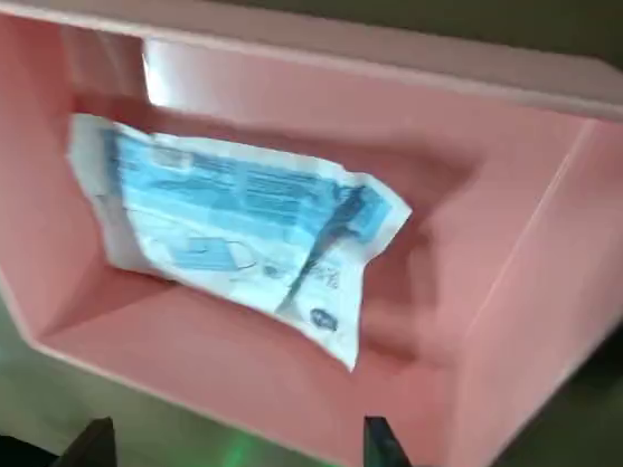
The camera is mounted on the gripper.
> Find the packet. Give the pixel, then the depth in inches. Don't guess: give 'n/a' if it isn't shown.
232,228, 11 inches
